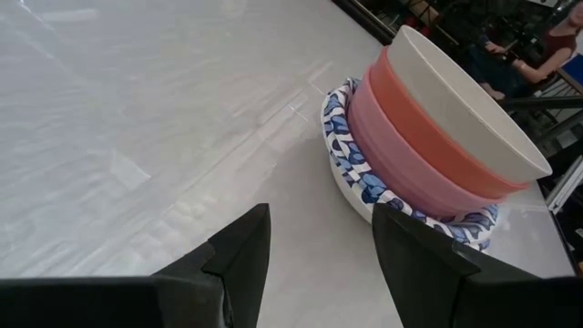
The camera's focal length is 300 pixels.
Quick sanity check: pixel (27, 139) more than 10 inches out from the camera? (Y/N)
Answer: N
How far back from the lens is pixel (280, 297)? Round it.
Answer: 7 inches
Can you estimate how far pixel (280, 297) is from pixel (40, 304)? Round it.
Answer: 6 inches
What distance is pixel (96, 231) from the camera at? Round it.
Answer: 6 inches
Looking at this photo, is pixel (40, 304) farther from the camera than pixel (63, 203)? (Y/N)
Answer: N
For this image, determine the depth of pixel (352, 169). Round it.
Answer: 9 inches
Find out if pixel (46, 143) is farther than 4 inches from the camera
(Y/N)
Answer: Y
